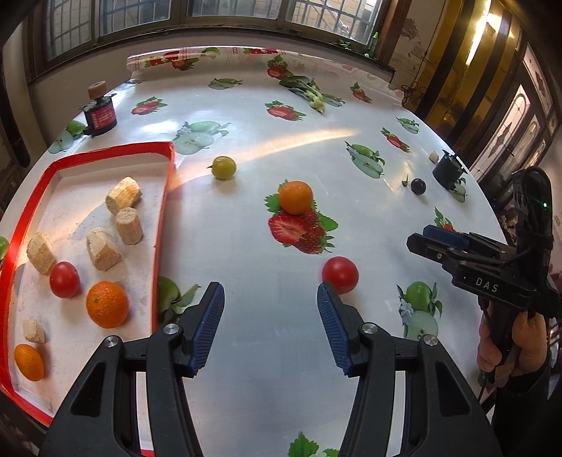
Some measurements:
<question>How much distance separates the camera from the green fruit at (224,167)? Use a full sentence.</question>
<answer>Relative to the camera, the green fruit at (224,167) sits at a depth of 22.4 centimeters.</answer>
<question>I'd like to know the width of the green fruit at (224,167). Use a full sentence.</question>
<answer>The real-world width of the green fruit at (224,167) is close to 2.7 centimeters.</answer>
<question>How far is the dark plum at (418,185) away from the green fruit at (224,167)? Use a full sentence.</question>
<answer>The vector from the dark plum at (418,185) to the green fruit at (224,167) has a length of 29.7 centimeters.</answer>
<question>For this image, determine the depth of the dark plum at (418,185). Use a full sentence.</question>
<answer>Looking through the camera, the dark plum at (418,185) is about 28.6 centimeters away.</answer>
